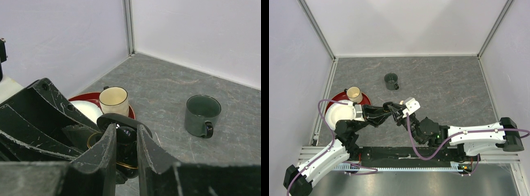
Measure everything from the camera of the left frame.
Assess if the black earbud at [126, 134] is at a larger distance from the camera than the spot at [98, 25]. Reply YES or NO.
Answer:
NO
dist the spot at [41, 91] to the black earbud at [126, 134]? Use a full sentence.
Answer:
The distance of the spot at [41, 91] from the black earbud at [126, 134] is about 9.7cm.
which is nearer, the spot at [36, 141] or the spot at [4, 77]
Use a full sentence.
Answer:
Weighing the spot at [36, 141] against the spot at [4, 77] for camera distance, the nearer is the spot at [36, 141].
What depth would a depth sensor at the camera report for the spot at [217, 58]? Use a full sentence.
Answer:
The distance from the camera to the spot at [217, 58] is 72.8cm.
